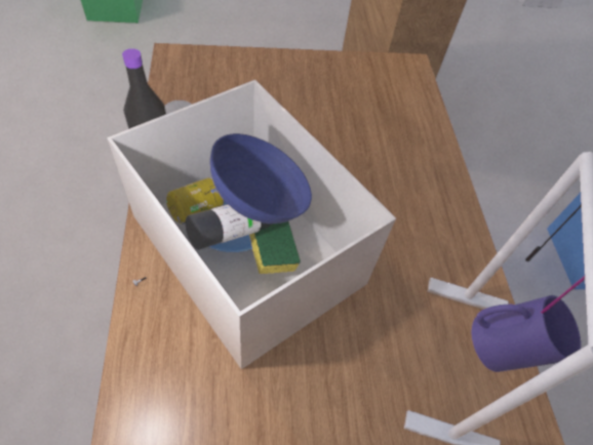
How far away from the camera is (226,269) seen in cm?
91.5

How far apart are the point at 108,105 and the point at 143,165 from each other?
1436 millimetres

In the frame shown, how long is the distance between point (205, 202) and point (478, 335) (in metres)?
0.535

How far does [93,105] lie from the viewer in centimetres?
213.2

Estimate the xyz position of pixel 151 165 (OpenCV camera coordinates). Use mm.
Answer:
(-277, -108, 898)

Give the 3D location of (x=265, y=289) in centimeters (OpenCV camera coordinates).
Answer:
(-6.1, 13.0, 89.5)

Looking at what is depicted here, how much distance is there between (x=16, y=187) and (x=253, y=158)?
1401mm

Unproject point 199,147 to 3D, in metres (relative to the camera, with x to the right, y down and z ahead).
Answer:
(-0.194, -0.150, 0.946)

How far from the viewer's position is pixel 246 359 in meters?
0.781

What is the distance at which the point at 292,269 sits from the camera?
0.871m

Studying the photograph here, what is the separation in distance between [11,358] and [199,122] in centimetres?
107.5

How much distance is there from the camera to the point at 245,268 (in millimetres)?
920

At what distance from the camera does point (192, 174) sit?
3.250 feet

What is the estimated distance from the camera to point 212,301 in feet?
2.380

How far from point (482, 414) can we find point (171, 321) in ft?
1.774

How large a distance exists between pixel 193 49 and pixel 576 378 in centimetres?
162.0

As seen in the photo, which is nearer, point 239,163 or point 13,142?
point 239,163

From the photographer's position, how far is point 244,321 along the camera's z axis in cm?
65.1

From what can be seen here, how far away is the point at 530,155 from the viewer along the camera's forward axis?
2.195m

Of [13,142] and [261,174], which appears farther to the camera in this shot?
[13,142]
